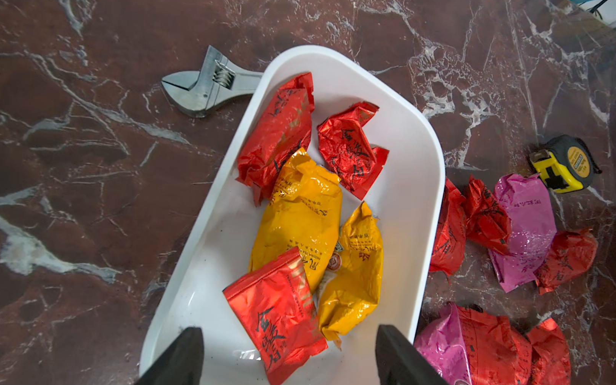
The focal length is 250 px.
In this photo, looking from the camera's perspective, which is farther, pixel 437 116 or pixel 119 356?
pixel 437 116

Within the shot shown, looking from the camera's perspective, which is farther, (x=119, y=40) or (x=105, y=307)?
(x=119, y=40)

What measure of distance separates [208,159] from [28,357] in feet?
0.532

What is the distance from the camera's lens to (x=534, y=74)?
427 millimetres

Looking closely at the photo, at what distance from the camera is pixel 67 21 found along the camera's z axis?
6.83 inches

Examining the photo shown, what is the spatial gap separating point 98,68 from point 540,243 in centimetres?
45.4

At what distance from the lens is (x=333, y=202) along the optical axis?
0.213 m

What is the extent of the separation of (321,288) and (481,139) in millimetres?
296

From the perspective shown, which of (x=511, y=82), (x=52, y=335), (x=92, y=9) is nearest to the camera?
(x=52, y=335)

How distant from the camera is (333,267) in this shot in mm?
216

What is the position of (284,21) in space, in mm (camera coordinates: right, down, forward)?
(-24, -158, 250)

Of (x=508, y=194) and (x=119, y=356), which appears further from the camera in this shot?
(x=508, y=194)

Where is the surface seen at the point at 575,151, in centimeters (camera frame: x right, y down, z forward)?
(36.1, -5.3, 37.6)

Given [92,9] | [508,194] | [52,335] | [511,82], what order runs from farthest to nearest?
[511,82]
[508,194]
[92,9]
[52,335]

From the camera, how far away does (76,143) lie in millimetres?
167

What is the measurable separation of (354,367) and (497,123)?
1.154 feet

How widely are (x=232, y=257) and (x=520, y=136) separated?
0.426 m

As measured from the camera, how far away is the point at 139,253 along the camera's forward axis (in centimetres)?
17.5

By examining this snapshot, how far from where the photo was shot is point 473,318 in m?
0.282

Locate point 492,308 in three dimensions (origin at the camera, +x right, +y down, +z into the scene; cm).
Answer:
(21.6, 12.9, 32.0)

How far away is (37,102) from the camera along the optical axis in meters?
0.160

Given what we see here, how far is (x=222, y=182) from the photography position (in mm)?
142

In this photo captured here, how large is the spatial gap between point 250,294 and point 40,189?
0.155 metres
